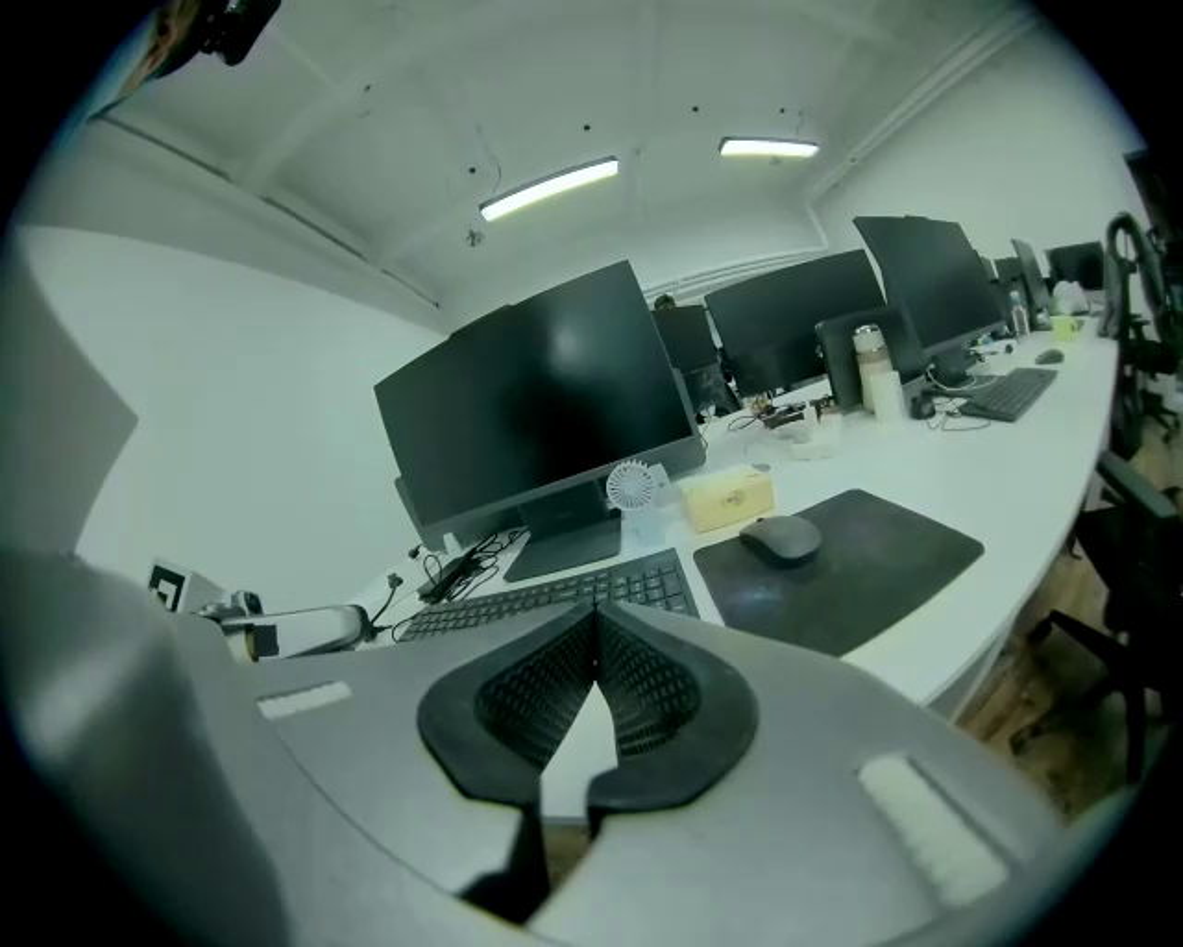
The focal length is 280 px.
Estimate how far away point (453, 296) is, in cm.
309.1
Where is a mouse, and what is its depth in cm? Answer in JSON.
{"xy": [782, 541], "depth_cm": 26.6}
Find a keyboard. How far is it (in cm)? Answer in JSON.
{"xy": [655, 579], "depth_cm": 29.5}
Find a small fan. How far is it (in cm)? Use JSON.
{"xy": [631, 485], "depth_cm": 38.2}
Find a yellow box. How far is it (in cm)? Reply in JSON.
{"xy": [736, 494], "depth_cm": 35.8}
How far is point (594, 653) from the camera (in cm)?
10.0
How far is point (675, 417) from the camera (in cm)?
41.4
